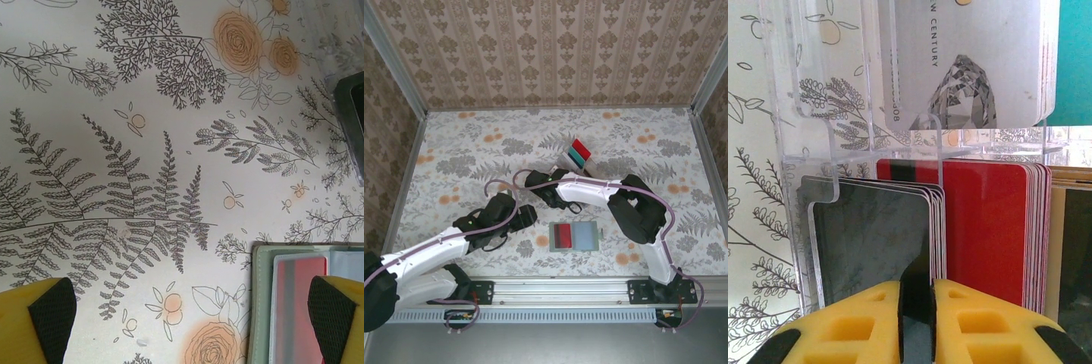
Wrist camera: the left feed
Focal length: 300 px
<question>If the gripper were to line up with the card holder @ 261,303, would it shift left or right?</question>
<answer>Right.</answer>
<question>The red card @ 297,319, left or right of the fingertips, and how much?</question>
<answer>Right by 7.3 cm.</answer>
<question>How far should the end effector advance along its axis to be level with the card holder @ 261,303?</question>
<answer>About 6.4 cm.</answer>
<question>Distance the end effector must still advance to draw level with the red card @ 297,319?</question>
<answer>About 6.8 cm.</answer>
